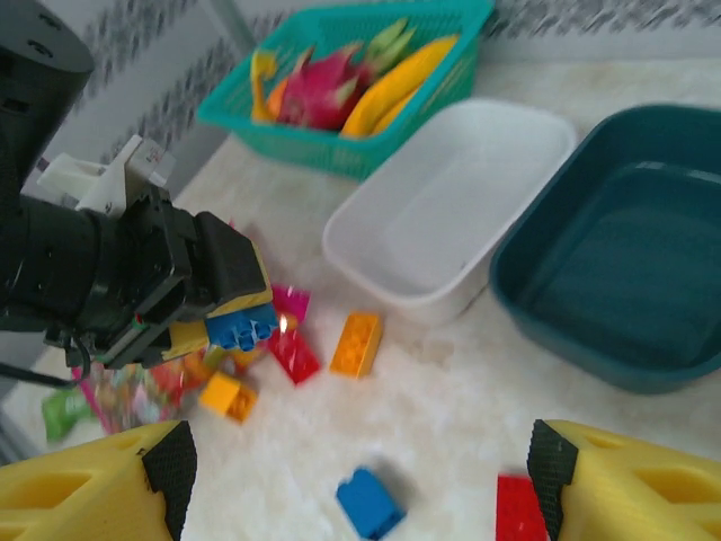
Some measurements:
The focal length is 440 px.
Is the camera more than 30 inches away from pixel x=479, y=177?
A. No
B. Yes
A.
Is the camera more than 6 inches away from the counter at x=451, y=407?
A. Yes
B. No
A.
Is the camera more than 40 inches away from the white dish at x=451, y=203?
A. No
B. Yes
A.
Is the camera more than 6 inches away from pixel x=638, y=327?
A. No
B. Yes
B.
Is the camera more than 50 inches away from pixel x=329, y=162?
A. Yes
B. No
B.
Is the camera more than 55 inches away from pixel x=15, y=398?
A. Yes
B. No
B.
